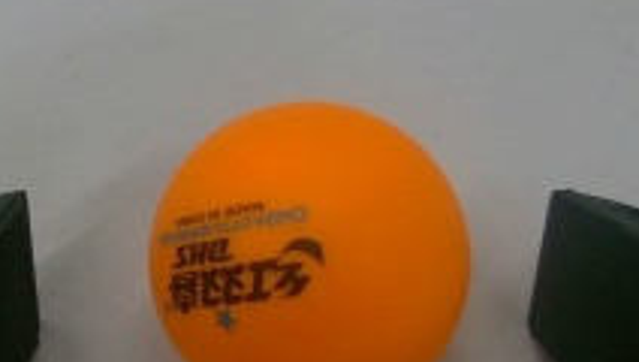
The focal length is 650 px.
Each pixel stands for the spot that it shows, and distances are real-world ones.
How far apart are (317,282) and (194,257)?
14mm

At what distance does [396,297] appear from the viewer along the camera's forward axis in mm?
70

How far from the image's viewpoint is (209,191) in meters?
0.07

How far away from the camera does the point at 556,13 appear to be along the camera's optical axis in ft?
0.46

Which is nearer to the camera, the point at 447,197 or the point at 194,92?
the point at 447,197

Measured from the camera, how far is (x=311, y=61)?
128mm

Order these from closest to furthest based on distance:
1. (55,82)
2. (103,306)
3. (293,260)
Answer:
(293,260) → (103,306) → (55,82)

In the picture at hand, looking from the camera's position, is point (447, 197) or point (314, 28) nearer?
point (447, 197)

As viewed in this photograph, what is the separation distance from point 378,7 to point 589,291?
7.5cm

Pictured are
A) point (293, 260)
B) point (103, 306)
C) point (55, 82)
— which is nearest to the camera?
point (293, 260)

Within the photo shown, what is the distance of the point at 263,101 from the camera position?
122mm

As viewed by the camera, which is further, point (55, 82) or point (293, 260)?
point (55, 82)

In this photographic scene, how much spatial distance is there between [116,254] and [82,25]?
0.05 m

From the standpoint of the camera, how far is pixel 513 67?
133mm

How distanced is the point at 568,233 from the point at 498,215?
0.03 meters

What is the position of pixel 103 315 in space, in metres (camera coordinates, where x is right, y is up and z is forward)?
(-0.034, -0.021, 0.098)

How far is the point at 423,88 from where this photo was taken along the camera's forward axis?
12.8 centimetres

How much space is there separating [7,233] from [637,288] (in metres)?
0.07

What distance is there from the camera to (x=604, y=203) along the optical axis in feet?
0.28

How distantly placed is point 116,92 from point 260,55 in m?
0.03

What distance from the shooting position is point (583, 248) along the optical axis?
0.277 feet

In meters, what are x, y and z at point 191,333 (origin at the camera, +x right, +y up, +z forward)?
(-0.015, -0.017, 0.072)

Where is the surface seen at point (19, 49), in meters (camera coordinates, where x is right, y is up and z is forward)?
(-0.059, 0.026, 0.122)
